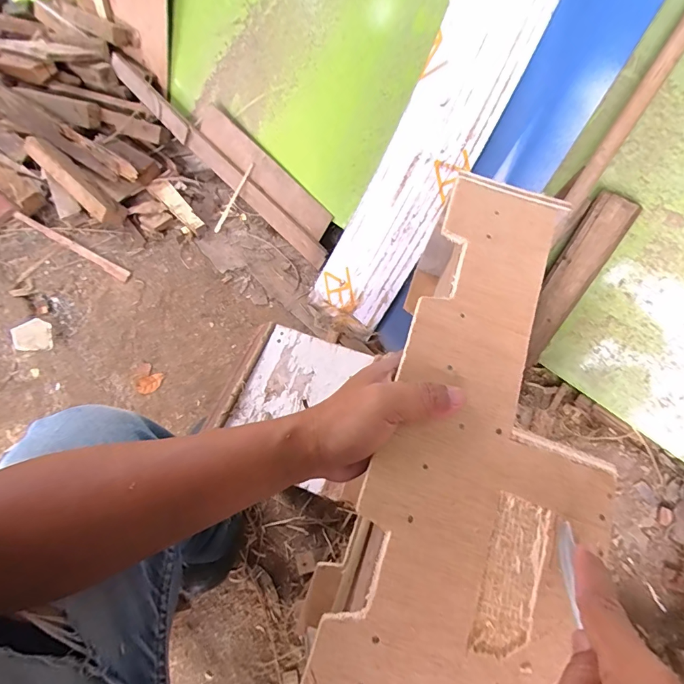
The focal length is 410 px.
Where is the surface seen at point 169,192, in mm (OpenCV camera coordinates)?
(-443, -383, 1061)

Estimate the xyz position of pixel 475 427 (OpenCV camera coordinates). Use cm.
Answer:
(9.2, 5.9, 28.5)

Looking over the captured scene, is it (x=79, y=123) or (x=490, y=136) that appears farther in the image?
(x=79, y=123)

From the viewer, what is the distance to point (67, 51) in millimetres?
1152

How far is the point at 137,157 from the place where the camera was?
1055mm

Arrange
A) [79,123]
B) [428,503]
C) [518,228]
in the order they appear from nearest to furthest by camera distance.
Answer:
[428,503] → [518,228] → [79,123]

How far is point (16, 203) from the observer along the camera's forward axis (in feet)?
3.30

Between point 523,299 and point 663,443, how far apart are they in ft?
1.87

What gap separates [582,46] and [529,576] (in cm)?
72.9

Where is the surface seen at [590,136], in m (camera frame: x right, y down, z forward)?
(0.390, -0.322, 0.650)

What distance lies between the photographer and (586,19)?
1.989 ft

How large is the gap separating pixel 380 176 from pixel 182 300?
0.51m

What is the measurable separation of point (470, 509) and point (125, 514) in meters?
0.22

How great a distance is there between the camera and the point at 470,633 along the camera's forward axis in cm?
24.8

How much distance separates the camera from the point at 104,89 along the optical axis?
1128 millimetres

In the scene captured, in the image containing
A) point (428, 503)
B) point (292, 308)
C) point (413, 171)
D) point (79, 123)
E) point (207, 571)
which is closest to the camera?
point (428, 503)

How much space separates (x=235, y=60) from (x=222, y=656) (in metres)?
1.23

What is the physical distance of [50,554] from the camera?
244 mm

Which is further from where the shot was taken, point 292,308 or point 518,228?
point 292,308

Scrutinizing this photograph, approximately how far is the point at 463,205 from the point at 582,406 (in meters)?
0.61

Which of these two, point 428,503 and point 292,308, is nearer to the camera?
point 428,503

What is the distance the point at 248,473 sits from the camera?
27.4 centimetres

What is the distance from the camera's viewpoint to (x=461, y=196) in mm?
340
